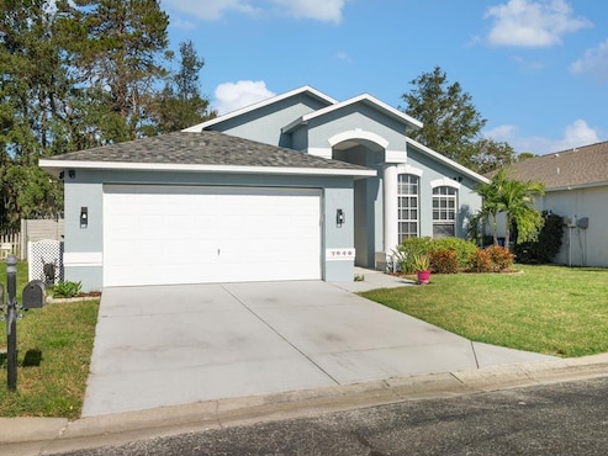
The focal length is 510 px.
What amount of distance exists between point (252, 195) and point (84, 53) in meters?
19.8

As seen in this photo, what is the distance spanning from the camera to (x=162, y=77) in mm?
30686

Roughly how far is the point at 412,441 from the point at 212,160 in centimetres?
957

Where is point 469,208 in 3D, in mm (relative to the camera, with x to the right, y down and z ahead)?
(6267, -731, 19857)

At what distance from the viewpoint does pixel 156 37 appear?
30801 millimetres

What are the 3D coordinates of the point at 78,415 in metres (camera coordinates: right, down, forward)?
(-2.13, 1.78, 4.78)

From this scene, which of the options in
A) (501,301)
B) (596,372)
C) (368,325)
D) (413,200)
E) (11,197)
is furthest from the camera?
(11,197)

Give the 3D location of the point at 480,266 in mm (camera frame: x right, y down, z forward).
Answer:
(5366, 1181, 15975)

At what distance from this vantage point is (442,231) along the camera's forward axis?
19.6 meters

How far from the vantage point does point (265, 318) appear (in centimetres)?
904

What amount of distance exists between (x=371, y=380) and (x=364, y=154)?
43.4 feet

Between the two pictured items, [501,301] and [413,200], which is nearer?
[501,301]

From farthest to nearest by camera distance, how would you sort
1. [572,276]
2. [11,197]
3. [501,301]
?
[11,197] → [572,276] → [501,301]

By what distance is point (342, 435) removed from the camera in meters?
4.53

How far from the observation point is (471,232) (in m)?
19.7

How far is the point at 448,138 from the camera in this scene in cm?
3832

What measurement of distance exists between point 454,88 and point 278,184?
28.6 m

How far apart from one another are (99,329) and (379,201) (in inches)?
454

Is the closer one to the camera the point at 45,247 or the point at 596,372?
the point at 596,372

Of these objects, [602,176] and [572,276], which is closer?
[572,276]

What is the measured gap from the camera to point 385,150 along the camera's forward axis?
17.0 meters

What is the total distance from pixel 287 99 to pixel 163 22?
16337mm

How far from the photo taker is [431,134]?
125ft
